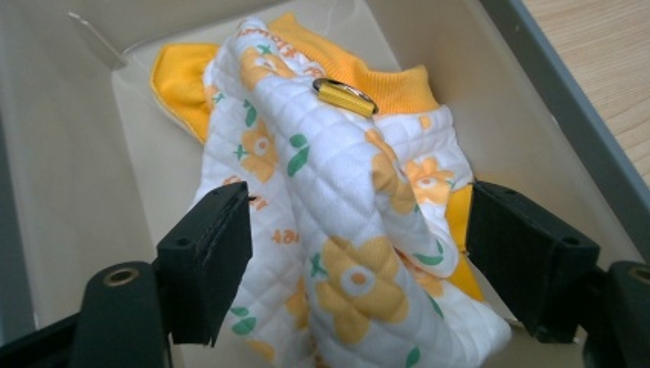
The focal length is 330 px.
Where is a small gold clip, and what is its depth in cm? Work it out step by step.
Location: (345, 95)
Opposite edges: (311, 83), (378, 110)
Size in pixels = √((378 - 311)² + (110 - 83)²) = 72 px
True size ≈ 2.6 cm
Distance from the camera = focal length × true size / size in pixels = 330 × 2.6 / 72 = 11.9 cm
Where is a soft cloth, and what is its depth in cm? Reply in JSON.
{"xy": [345, 230], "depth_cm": 9.3}
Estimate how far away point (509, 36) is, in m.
0.13
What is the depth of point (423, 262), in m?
0.13
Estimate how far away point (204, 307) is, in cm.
6.8
